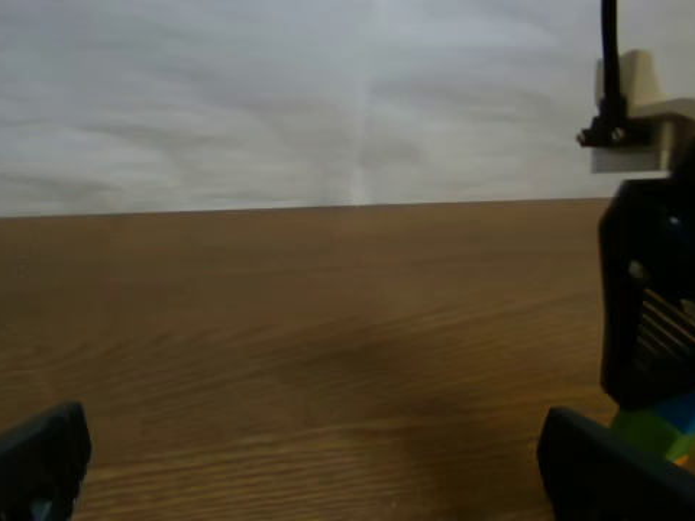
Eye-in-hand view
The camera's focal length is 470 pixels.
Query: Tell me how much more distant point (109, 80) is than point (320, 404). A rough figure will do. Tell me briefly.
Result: 16 centimeters more distance.
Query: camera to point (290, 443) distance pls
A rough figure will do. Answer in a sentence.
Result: The camera is 31 centimeters from point (290, 443).
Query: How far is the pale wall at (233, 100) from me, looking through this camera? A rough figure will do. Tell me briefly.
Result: Looks like 56 centimeters.
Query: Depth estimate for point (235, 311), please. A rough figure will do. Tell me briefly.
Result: Maybe 43 centimeters.
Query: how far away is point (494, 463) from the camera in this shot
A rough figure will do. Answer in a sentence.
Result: It's roughly 31 centimeters from the lens.
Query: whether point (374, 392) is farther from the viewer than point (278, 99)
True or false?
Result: False
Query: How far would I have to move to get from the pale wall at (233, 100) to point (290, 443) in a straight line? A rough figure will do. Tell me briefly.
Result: Just about 42 centimeters.
